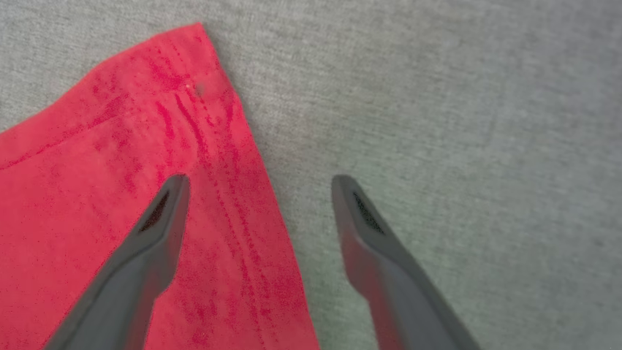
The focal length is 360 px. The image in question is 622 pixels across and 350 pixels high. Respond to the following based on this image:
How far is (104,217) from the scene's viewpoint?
0.12 metres

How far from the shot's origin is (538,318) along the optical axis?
0.13 metres

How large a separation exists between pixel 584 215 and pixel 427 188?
52 millimetres

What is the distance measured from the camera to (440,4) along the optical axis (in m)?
0.12

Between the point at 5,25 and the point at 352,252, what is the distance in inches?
5.74

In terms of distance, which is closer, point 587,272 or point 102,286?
point 102,286

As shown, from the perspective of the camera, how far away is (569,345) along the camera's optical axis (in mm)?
136

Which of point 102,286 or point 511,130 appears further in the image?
point 511,130

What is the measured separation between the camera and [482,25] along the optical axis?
122 millimetres

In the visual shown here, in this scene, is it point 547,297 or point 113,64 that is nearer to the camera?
point 113,64

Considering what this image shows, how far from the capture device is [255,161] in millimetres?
120

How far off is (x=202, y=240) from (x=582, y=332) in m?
0.14

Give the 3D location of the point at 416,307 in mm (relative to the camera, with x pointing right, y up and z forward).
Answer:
(19, -24, 70)

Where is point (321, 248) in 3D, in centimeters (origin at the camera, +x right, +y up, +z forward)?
(0.3, -2.5, 12.7)

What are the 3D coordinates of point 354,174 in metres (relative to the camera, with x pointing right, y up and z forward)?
(0.014, 0.000, 0.124)

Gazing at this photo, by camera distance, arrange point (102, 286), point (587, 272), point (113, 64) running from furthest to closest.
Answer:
point (587, 272)
point (113, 64)
point (102, 286)

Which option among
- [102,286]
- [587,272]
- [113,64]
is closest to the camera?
[102,286]

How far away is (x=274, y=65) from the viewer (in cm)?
11.9

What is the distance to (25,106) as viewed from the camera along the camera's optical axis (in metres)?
0.12

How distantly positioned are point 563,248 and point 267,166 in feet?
0.33

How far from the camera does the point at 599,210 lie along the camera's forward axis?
130 millimetres

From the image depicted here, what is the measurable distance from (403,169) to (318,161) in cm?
2.8

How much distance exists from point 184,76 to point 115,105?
1.04 inches
